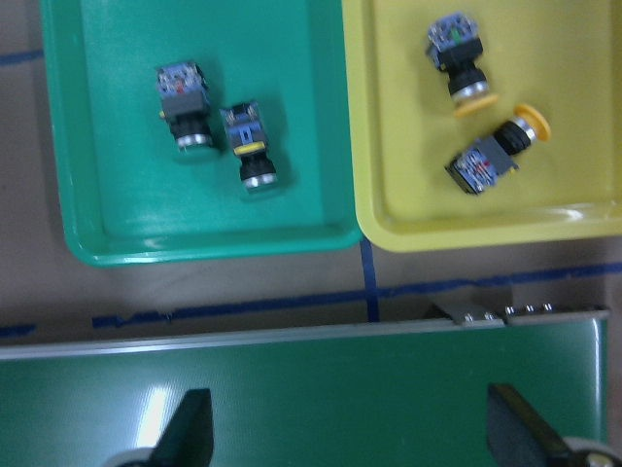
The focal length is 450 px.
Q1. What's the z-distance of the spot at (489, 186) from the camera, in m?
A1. ~0.362 metres

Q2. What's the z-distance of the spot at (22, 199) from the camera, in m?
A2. ~0.392 metres

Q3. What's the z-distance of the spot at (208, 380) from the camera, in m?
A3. ~0.339 metres

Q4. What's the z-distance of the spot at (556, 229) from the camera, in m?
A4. ~0.367 metres

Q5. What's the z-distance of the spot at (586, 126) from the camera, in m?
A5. ~0.386 metres

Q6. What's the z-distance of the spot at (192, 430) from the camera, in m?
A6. ~0.123 metres

